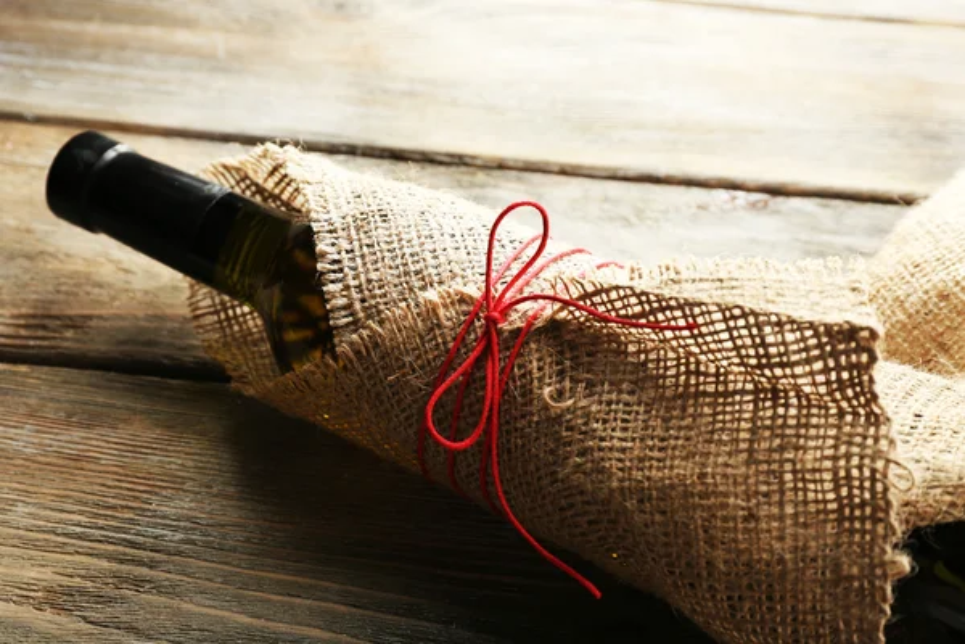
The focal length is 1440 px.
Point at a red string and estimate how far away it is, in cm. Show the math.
Position in the image: (494, 372)
Endpoints: (484, 498), (533, 202)
Size in the image = √((533 - 484)² + (498 - 202)²) = 300 px
Physical size ≈ 9.3 cm
Depth = focal length · physical size / size in the image = 1440 · 9.3 / 300 = 44.6 cm
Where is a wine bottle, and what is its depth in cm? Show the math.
Position in the image: (198, 235)
Endpoints: (60, 152), (330, 329)
Size in the image = √((330 - 60)² + (329 - 152)²) = 323 px
Physical size ≈ 10.8 cm
Depth = focal length · physical size / size in the image = 1440 · 10.8 / 323 = 48.1 cm
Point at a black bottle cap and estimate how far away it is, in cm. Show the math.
Position in the image: (78, 176)
Endpoints: (61, 218), (95, 132)
Size in the image = √((95 - 61)² + (218 - 132)²) = 92 px
Physical size ≈ 3.1 cm
Depth = focal length · physical size / size in the image = 1440 · 3.1 / 92 = 48.5 cm
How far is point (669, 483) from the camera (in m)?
0.425
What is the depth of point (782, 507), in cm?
41.6
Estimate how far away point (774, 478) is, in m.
0.417
